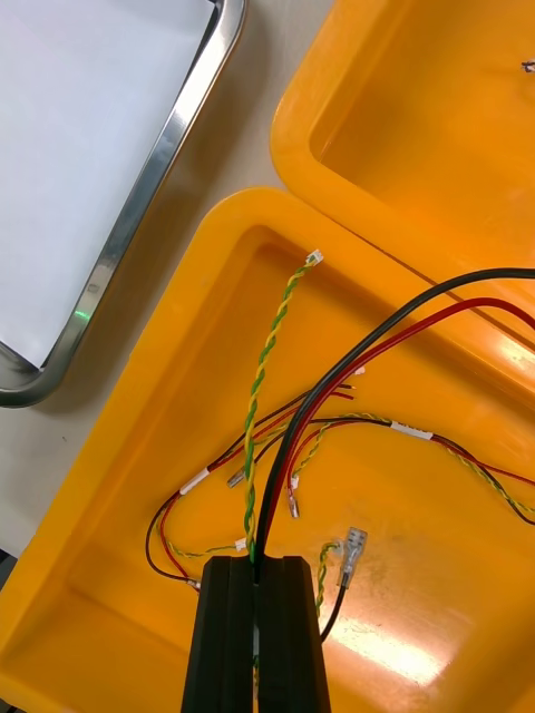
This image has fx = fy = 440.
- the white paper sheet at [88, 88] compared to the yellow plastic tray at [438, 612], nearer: white paper sheet
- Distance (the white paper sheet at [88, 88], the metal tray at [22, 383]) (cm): 16.1
